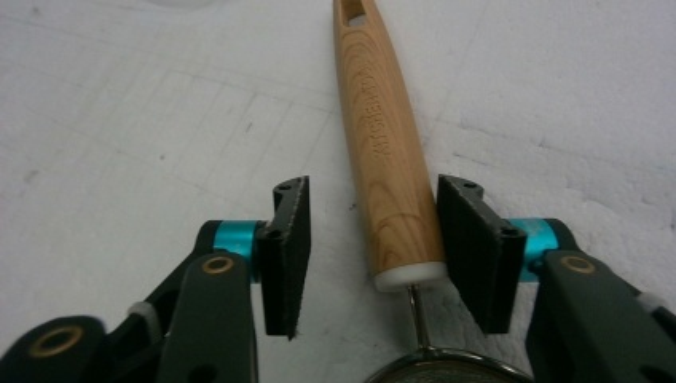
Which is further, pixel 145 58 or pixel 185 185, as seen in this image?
pixel 145 58

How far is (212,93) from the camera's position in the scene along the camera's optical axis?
16.0 cm

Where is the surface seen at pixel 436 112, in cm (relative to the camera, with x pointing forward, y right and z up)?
(12.3, 3.5, 2.8)

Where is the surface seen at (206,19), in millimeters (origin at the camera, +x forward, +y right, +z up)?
(181, -69, 90)

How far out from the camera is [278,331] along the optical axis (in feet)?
0.243

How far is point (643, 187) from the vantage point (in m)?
0.095

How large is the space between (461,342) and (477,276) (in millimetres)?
33

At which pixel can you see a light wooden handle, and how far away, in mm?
(386,152), 108 mm

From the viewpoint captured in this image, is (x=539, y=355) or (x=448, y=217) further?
(x=448, y=217)

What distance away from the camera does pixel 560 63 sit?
115mm

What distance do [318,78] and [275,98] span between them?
20 millimetres

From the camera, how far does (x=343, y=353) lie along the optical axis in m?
0.104

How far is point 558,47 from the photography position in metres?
0.117

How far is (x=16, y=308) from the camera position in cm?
15.1

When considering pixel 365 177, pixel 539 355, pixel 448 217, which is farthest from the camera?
pixel 365 177

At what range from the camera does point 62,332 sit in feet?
0.172

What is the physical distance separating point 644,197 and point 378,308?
0.080m

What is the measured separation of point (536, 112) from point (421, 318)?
75 mm
